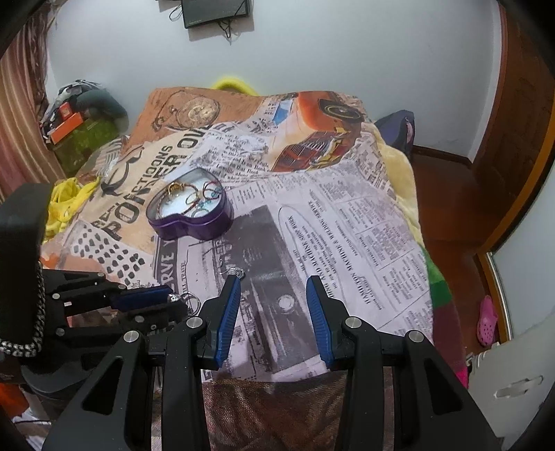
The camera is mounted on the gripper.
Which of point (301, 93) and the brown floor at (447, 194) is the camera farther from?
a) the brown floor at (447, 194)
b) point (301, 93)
a) the brown floor at (447, 194)
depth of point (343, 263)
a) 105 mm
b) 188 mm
b) 188 mm
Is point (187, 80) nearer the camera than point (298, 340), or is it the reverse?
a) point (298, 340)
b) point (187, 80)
a) point (298, 340)
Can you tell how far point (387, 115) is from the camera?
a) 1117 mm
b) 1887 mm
a) 1117 mm
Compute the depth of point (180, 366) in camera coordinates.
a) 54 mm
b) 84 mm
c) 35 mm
a) 54 mm
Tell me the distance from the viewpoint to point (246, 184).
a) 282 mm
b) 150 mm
a) 282 mm
